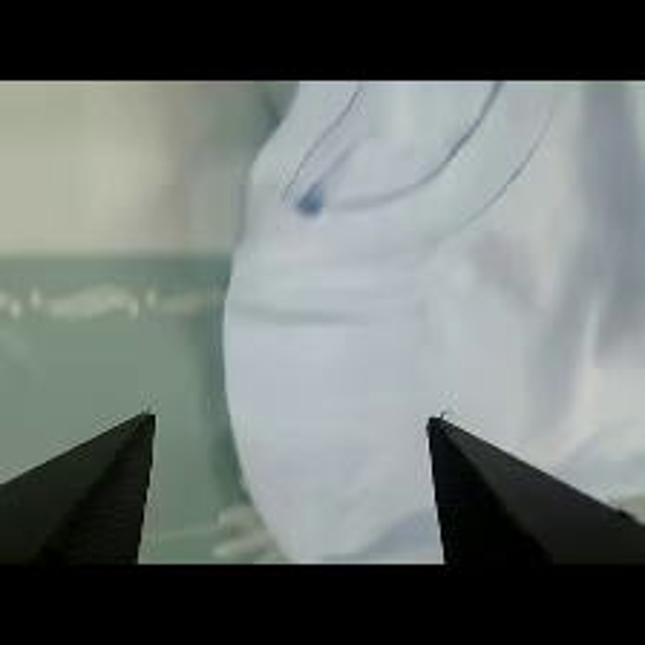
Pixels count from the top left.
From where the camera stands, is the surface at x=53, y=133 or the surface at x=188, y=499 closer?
The surface at x=53, y=133.
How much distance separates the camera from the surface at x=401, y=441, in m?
0.330 m.
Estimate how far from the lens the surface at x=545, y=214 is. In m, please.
0.306 m.
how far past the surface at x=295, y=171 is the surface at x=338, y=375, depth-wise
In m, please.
0.049 m.
